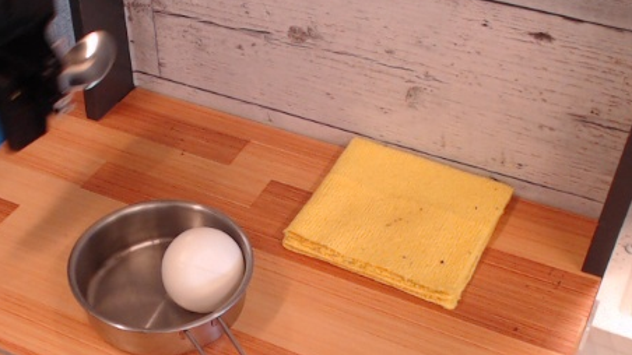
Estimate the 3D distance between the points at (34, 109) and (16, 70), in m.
0.036
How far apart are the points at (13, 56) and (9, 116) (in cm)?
3.8
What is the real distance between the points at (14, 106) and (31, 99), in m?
0.009
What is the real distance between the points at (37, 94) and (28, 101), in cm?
1.2
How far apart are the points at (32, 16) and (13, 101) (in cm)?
4.5
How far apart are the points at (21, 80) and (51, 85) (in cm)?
1.9
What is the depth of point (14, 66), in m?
0.440
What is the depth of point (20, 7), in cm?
43.2
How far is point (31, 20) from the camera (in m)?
0.443
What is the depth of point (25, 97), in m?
0.448
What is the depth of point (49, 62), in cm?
42.6
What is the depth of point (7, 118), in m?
0.456
